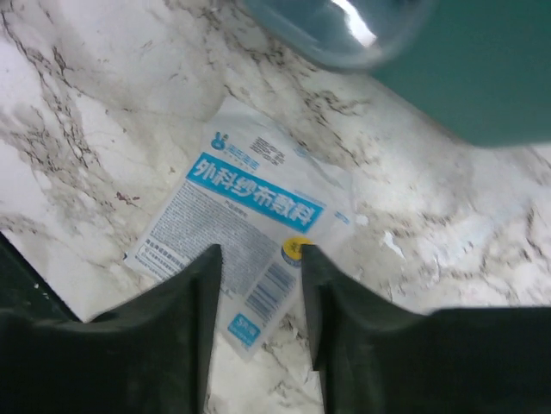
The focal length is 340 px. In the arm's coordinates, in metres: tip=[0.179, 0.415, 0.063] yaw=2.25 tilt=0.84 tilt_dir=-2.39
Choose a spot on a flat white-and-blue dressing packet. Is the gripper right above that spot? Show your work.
Flat white-and-blue dressing packet: at (250, 216)
Spot straight below the gripper: (269, 237)
Offset right in the image: about -0.011 m
Offset up in the image: about 0.012 m
Image right, in the arm's axes = (cos(yaw), sin(yaw)) = (cos(2.25), sin(2.25)) = (-0.628, 0.778)
Image up, in the arm's axes = (-sin(yaw), cos(yaw)) = (-0.778, -0.628)
Move = offset right * image right + offset up * image up = -0.011 * (-0.628, 0.778) + 0.012 * (-0.778, -0.628) = (-0.002, -0.016) m
Goal = tip + move = (0.179, 0.415) + (-0.002, -0.016) = (0.177, 0.399) m
Length of the move = sqrt((-0.002)^2 + (-0.016)^2) = 0.016 m
Lined up (within 0.02 m)? 0.016 < 0.02, so yes
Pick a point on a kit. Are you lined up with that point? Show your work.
Kit: at (482, 78)
Spot straight below the gripper: (269, 237)
Offset right in the image: about 0.082 m
Offset up in the image: about 0.066 m
Image right, in the arm's axes = (cos(yaw), sin(yaw)) = (cos(2.25), sin(2.25)) = (-0.628, 0.778)
Image up, in the arm's axes = (-sin(yaw), cos(yaw)) = (-0.778, -0.628)
Move = offset right * image right + offset up * image up = 0.082 * (-0.628, 0.778) + 0.066 * (-0.778, -0.628) = (-0.103, 0.022) m
Goal = tip + move = (0.179, 0.415) + (-0.103, 0.022) = (0.076, 0.437) m
Length of the move = sqrt((-0.103)^2 + 0.022^2) = 0.105 m
Lined up (within 0.02 m)? 0.105 >= 0.02, so no
